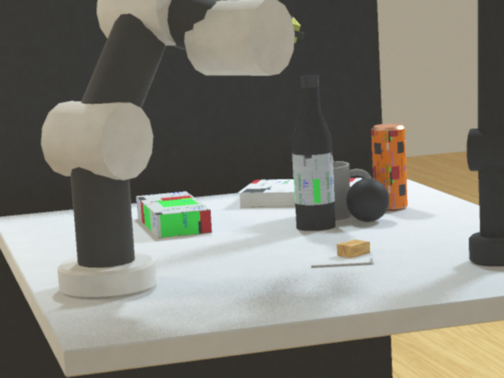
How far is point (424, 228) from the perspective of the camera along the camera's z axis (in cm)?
209.4

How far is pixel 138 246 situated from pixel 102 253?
30.4 cm

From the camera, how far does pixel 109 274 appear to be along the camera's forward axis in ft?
5.777

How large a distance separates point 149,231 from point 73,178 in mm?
426

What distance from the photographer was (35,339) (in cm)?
256.7

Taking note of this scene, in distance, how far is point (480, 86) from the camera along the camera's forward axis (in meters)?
1.819

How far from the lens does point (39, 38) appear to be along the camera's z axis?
249.2 centimetres

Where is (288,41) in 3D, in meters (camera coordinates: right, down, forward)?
(0.047, -0.188, 1.805)

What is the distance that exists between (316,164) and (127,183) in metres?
0.403

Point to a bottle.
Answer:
(313, 161)

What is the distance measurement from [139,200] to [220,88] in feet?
1.299

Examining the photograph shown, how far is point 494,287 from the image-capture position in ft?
5.630

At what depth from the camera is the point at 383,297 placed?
5.566 ft

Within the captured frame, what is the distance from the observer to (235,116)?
2606mm

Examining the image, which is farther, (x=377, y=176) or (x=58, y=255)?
(x=377, y=176)

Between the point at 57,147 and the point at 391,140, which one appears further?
the point at 391,140

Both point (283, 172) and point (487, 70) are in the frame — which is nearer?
point (487, 70)

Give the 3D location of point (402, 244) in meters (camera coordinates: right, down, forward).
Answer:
(0.212, 0.078, 1.992)

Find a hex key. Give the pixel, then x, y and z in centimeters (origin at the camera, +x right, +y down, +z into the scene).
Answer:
(344, 264), at (12.3, 10.1, 187.5)
